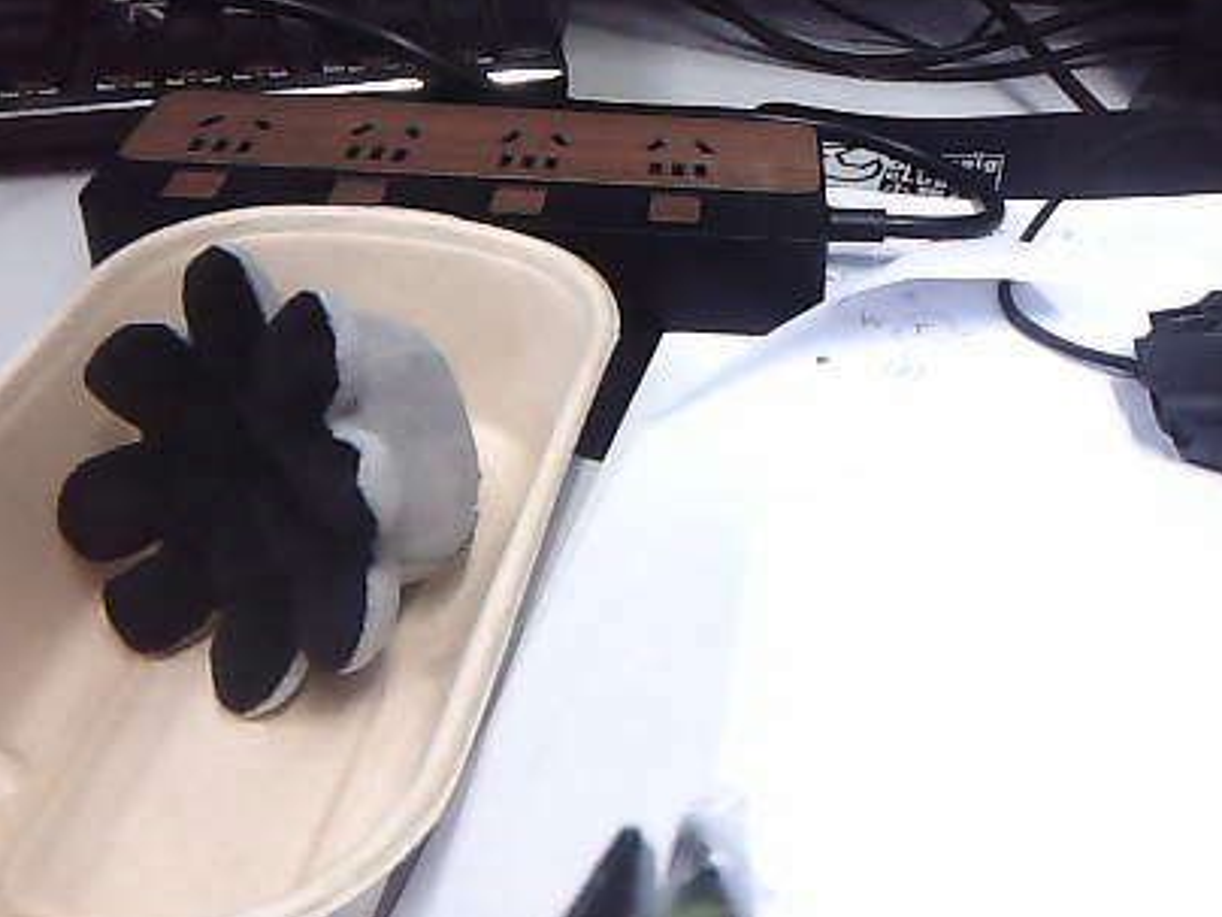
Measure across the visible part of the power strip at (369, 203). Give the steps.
Actual size ≈ 19.3 cm
Endpoints: (86, 188), (823, 229)
Size in pixels = √((823 - 86)² + (229 - 188)²) = 738 px
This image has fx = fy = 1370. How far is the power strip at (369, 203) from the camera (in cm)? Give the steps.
Distance = focal length · actual size / size in pixels = 1370 · 19.3 / 738 = 35.8 cm
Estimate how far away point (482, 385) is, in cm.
33.0
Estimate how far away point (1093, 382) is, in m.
0.369
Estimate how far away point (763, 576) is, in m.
0.301
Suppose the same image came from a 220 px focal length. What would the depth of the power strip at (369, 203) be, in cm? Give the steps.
Distance = focal length · actual size / size in pixels = 220 · 19.3 / 738 = 5.8 cm
